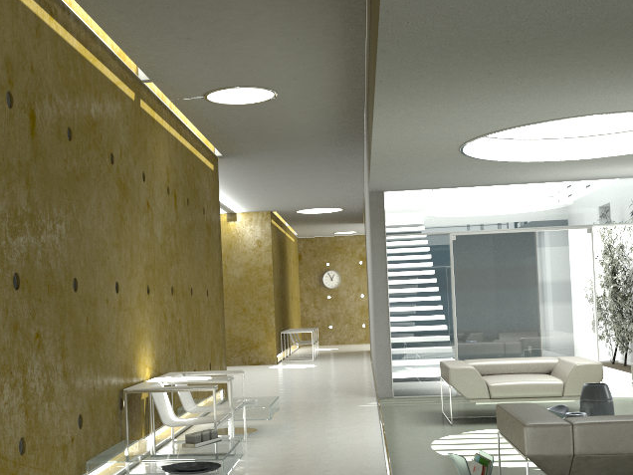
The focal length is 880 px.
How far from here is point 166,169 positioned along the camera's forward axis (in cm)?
876

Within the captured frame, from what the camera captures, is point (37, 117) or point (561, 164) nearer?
point (37, 117)

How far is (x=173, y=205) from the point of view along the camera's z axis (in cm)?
900

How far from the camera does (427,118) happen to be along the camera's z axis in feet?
23.5

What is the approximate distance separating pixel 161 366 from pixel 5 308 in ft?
11.8

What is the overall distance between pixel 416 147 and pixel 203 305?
338 cm

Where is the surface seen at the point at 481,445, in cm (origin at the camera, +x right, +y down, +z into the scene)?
(139, 176, 750)

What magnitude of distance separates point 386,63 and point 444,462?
123 inches

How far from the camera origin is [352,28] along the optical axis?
6.71 metres

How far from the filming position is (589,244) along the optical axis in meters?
11.5

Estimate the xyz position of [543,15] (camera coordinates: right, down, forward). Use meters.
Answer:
(1.17, -1.15, 4.73)

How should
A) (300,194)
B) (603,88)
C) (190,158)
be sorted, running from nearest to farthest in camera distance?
(603,88) < (190,158) < (300,194)

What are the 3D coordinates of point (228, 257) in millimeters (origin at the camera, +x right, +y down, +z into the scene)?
(-1902, 430, 18962)

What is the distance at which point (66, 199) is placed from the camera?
565cm

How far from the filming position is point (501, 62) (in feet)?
18.4

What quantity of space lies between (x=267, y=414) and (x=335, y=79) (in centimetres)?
331

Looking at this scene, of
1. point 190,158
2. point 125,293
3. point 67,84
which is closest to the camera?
point 67,84

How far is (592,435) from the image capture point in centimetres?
467

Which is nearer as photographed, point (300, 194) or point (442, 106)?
point (442, 106)

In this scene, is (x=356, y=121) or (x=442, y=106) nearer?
(x=442, y=106)

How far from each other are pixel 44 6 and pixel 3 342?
2.20 meters

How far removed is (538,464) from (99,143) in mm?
3795

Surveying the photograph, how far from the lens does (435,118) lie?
7.23m
